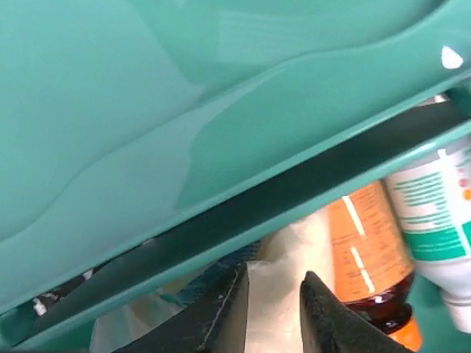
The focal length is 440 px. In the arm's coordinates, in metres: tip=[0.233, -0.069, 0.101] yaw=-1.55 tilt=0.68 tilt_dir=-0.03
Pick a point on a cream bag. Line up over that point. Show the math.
Cream bag: at (276, 257)
Spot straight below the gripper: (271, 272)
Error right in the picture ≈ 0.002 m
Error up in the picture ≈ 0.005 m
Picture right, in the arm's axes = (cos(yaw), sin(yaw)) = (cos(-1.55), sin(-1.55)) = (0.021, -1.000)
Picture up, in the arm's axes = (-sin(yaw), cos(yaw)) = (1.000, 0.021)
Move = error right × picture right + error up × picture up = 0.002 × (0.021, -1.000) + 0.005 × (1.000, 0.021) = (0.005, -0.002) m
New position = tip + move = (0.233, -0.069) + (0.005, -0.002) = (0.238, -0.071) m
Length of the move = √(0.005² + (-0.002)²) = 0.005 m
Lined up before moving (within 0.02 m)? 0.005 < 0.02, so yes
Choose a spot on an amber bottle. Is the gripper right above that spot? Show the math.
Amber bottle: at (368, 251)
Spot straight below the gripper: (271, 272)
Error right in the picture ≈ 0.043 m
Error up in the picture ≈ 0.000 m
Picture right, in the arm's axes = (cos(yaw), sin(yaw)) = (cos(-1.55), sin(-1.55)) = (0.021, -1.000)
Picture up, in the arm's axes = (-sin(yaw), cos(yaw)) = (1.000, 0.021)
Move = error right × picture right + error up × picture up = 0.043 × (0.021, -1.000) + 0.000 × (1.000, 0.021) = (0.001, -0.043) m
New position = tip + move = (0.233, -0.069) + (0.001, -0.043) = (0.234, -0.112) m
Length of the move = √(0.001² + (-0.043)²) = 0.043 m
Lined up (within 0.02 m)? 0.043 ≥ 0.02, so no
